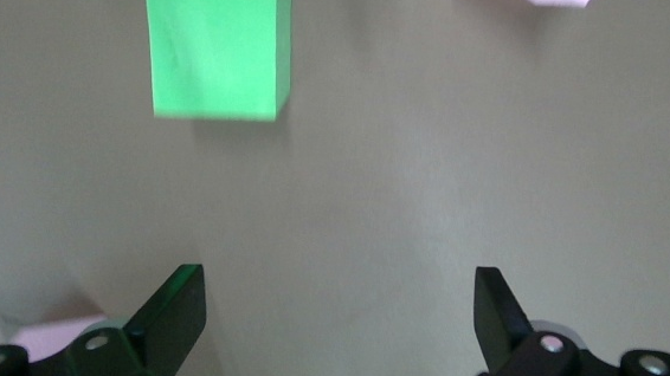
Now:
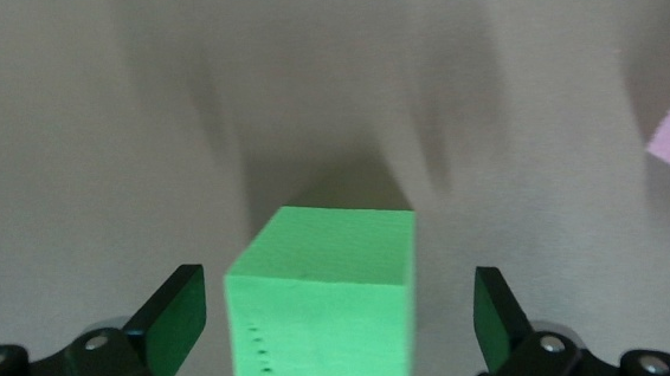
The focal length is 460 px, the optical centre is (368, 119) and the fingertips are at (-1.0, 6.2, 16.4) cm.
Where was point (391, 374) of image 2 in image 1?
[266, 63]
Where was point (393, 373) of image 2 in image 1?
[268, 63]
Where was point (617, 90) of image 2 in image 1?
out of view
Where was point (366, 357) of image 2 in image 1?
[248, 50]
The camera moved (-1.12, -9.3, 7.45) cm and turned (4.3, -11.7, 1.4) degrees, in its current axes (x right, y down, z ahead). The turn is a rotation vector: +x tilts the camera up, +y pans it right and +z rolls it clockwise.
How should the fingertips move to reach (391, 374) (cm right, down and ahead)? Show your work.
Match in image 1: (266, 63)
Lens distortion: small
With the camera's turn undone = (266, 63) rotated by (-4.3, 11.7, -1.4) degrees = (361, 100)
Shift in y = 100 - 374 = -274 px
Pixels from centre = 100 - 119 = -19 px
Depth = (focal length * move down - pixels from centre * move ahead) / shift = (460 * (-9.3) - (-19) * 7.45) / (-274) = (-4278 - (-141.55)) / (-274) = -4136.45 / (-274) = 15.1 cm
Right of the camera = (x - centre x) * depth / focal length = (391 - 368) * 15.1 / 460 = 0.8 cm
Down from the camera = (y - centre y) * depth / focal length = (374 - 119) * 15.1 / 460 = 8.4 cm
From the fingertips = (right, down, depth) - fingertips = (0.8, 8.4, 15.1) - (-1.0, 6.2, 16.4) = (1.8, 2.2, -1.3) cm
Between the fingers? no
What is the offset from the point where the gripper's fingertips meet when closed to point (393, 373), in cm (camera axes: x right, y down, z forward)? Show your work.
Match in image 1: (268, 63)
Lens distortion: small
With the camera's turn undone = (268, 63) rotated by (-4.3, 11.7, -1.4) degrees = (363, 100)
Shift in y = 100 - 373 = -273 px
Pixels from centre = 100 - 119 = -19 px
Depth = (focal length * move down - pixels from centre * move ahead) / shift = (460 * (-9.3) - (-19) * 7.45) / (-273) = (-4278 - (-141.55)) / (-273) = -4136.45 / (-273) = 15.2 cm
Right of the camera = (x - centre x) * depth / focal length = (393 - 368) * 15.2 / 460 = 0.8 cm
Down from the camera = (y - centre y) * depth / focal length = (373 - 119) * 15.2 / 460 = 8.4 cm
From the fingertips = (right, down, depth) - fingertips = (0.8, 8.4, 15.2) - (-1.0, 6.2, 16.4) = (1.8, 2.2, -1.2) cm
Between the fingers? no
